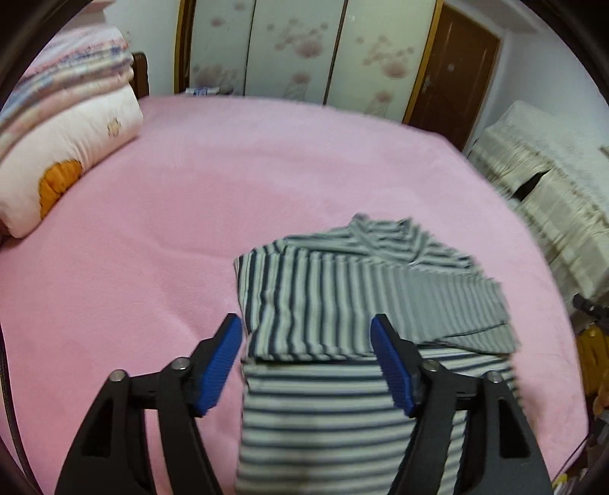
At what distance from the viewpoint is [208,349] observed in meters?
0.082

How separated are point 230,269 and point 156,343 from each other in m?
0.137

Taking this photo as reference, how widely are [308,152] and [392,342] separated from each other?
1.987 feet

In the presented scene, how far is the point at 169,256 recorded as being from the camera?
298 mm

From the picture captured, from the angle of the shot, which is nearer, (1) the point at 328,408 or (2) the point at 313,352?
(1) the point at 328,408

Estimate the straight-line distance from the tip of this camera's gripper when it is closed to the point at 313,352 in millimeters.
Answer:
120

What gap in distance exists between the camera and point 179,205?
37.4 centimetres

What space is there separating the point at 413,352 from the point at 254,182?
43.9 centimetres

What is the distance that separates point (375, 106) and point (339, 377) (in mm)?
2009

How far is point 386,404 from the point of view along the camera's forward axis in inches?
7.95

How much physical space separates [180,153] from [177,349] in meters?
0.522

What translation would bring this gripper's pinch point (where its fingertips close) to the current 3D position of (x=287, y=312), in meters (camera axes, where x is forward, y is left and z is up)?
(0.130, 0.018, -0.025)

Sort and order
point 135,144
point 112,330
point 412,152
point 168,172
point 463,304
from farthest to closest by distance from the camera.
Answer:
point 412,152
point 135,144
point 168,172
point 463,304
point 112,330

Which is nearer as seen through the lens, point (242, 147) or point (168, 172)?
point (168, 172)

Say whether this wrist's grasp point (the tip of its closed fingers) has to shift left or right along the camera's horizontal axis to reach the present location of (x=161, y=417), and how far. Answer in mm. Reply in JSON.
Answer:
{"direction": "left", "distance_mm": 41}

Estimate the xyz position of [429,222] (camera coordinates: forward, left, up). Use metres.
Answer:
(0.447, -0.272, 0.080)

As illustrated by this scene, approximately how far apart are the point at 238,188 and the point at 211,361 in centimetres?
40.6

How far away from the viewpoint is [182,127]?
0.674m

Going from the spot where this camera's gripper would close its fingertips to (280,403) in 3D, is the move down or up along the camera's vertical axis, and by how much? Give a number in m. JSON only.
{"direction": "down", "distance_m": 0.102}

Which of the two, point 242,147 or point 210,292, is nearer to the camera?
point 210,292

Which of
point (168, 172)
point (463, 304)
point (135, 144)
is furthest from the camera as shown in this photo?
point (135, 144)

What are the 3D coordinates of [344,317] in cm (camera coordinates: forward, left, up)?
(26.7, -4.8, -6.8)

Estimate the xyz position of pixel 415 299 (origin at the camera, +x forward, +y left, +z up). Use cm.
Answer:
(29.8, -15.7, -5.6)

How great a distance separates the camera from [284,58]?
1326 mm

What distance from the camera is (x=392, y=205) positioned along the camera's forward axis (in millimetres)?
465

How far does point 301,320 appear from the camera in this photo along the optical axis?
0.256m

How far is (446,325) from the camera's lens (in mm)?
275
